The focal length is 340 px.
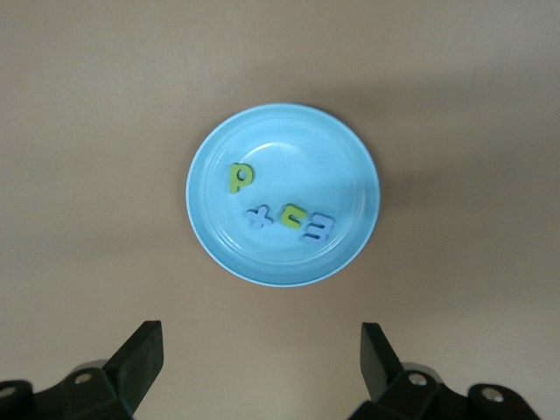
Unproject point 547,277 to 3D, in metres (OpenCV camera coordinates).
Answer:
(0.313, 0.076, 0.398)

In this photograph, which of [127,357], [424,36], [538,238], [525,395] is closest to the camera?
[127,357]

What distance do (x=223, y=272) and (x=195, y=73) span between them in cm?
22.4

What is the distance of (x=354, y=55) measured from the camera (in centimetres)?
32.2

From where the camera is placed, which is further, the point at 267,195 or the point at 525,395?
the point at 525,395

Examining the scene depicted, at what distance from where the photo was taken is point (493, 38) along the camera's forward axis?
1.028ft

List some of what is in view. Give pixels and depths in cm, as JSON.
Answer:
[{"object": "blue plate", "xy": [210, 236], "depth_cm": 37.4}]

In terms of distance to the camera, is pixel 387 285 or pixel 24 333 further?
pixel 24 333

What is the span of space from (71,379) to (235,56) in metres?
0.302

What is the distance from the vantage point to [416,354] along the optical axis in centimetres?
44.3

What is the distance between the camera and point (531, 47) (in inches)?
12.40

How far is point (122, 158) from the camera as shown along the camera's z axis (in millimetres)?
366

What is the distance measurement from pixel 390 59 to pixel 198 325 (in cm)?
38.0

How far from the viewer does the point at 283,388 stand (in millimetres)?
473

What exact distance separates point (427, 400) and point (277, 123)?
28.6cm

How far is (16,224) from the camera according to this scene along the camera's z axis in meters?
0.398

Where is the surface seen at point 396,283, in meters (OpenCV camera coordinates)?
(0.137, 0.083, 0.407)

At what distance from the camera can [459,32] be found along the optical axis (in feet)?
1.026
